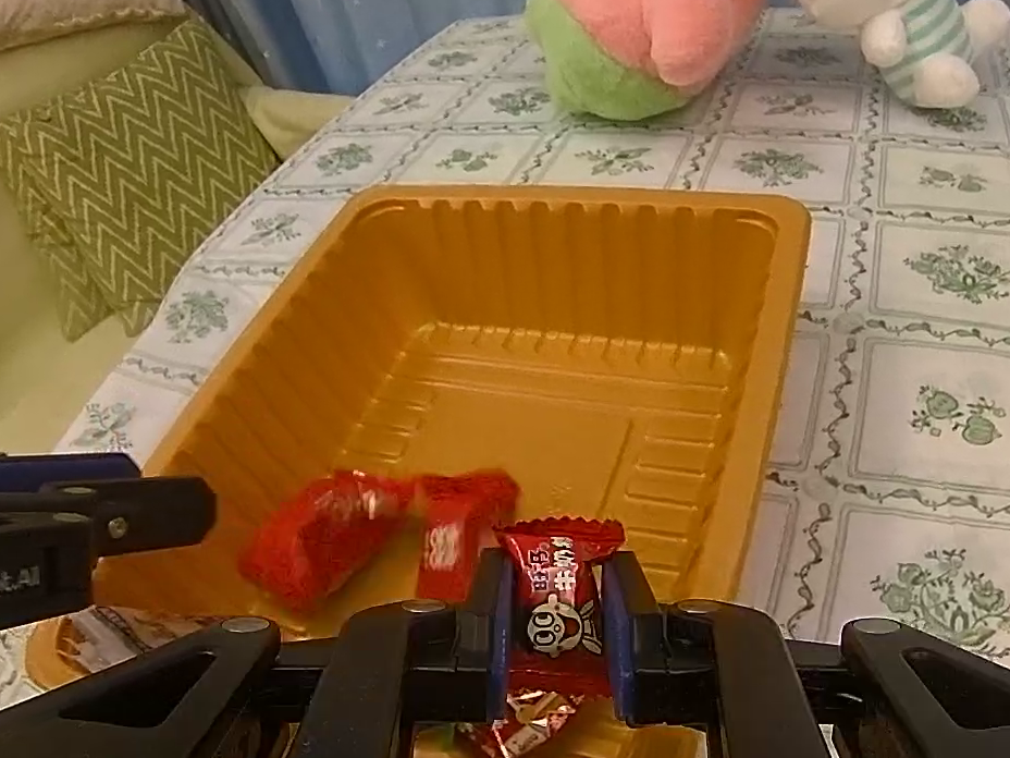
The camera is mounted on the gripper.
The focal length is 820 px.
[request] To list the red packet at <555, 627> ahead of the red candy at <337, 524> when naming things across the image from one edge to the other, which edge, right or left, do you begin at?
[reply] right
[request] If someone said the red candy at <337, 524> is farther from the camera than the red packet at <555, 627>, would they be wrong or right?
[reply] right
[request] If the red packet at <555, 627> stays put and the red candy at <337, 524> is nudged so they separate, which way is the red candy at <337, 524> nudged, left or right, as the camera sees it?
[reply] left
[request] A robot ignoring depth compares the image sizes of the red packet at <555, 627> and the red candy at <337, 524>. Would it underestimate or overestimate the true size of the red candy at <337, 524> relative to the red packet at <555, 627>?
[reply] underestimate
